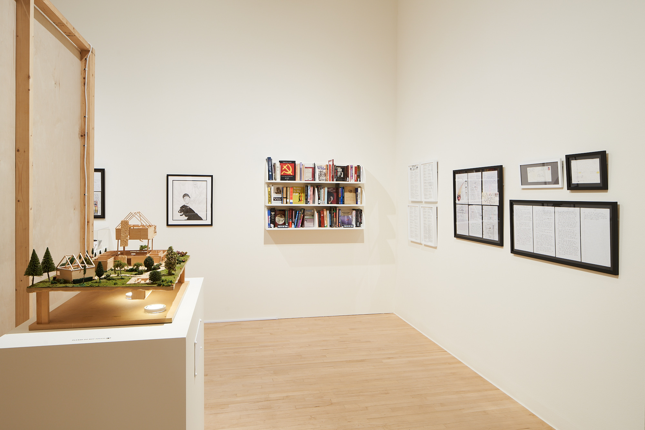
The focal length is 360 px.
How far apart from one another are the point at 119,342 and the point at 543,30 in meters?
3.12

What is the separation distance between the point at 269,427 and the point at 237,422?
22cm

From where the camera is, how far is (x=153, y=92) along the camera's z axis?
4.20m

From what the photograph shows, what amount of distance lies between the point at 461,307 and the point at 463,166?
52.5 inches

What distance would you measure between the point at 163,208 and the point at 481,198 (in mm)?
3423

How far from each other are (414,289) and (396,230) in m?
0.85

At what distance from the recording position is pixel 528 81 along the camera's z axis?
2.67m

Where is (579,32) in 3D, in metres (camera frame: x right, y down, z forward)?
(1.61, -1.15, 2.28)

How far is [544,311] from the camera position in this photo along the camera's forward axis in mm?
2504

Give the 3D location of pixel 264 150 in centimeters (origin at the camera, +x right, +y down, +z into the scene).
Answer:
(-71, -80, 448)

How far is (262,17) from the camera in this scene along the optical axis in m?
4.44

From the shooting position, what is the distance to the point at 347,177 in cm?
450

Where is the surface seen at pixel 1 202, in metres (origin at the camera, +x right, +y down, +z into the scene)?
(-1.46, -0.06, 1.65)

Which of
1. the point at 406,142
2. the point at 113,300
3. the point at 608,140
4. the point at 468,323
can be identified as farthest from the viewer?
the point at 406,142

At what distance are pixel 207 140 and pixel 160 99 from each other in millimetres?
691

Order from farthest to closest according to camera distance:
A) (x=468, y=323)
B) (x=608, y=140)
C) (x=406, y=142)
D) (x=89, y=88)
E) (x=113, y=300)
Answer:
(x=406, y=142) > (x=468, y=323) > (x=89, y=88) > (x=608, y=140) > (x=113, y=300)

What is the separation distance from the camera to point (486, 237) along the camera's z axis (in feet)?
10.1

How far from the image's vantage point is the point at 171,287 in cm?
149

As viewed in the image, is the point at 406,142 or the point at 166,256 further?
the point at 406,142

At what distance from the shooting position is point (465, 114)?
339 cm

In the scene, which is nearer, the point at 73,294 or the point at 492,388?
the point at 73,294

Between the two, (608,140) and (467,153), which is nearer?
(608,140)

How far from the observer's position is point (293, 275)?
180 inches
